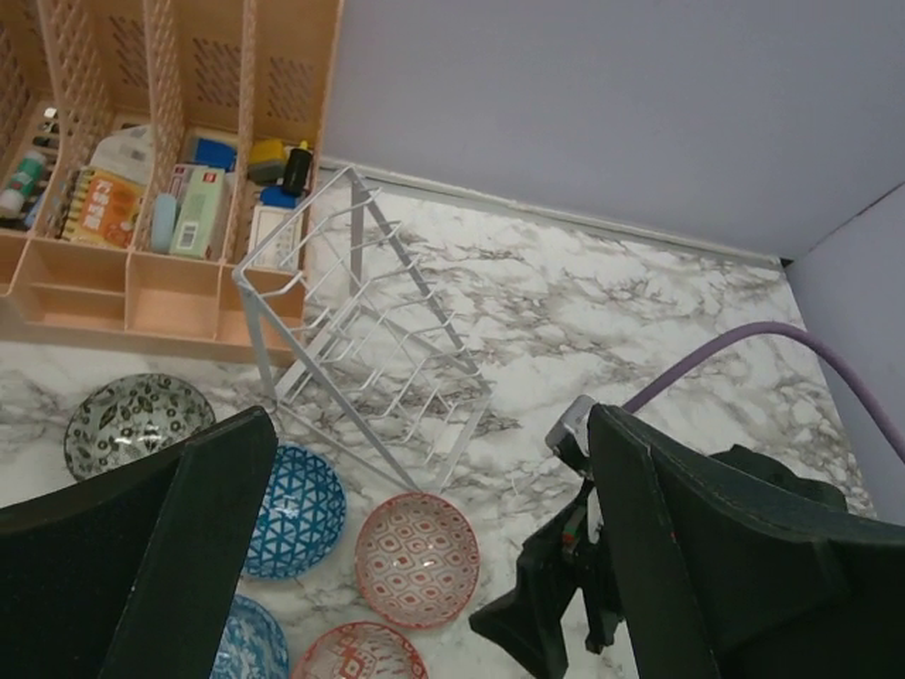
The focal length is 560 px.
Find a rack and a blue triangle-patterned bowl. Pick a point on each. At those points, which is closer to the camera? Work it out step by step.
Rack: at (385, 375), depth ≈ 64.0 cm
Blue triangle-patterned bowl: at (300, 524), depth ≈ 52.3 cm
Compare the depths: 52.3 < 64.0
Closer to the camera: blue triangle-patterned bowl
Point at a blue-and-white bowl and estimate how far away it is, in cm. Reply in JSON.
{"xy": [252, 651], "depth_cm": 46.3}
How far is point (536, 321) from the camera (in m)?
0.749
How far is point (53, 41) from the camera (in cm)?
49.3
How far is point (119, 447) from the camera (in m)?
0.504
